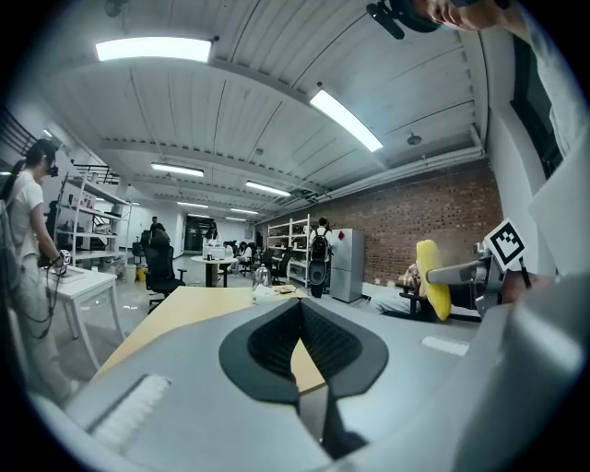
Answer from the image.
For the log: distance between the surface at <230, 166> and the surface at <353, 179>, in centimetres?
Roughly 291.9 centimetres.
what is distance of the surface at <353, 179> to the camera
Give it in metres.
Roughly 3.286 metres.
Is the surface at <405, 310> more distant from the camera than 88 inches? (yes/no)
No.
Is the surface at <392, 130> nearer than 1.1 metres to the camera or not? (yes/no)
No.
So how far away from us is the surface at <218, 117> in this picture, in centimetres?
Roughly 149.8 centimetres.
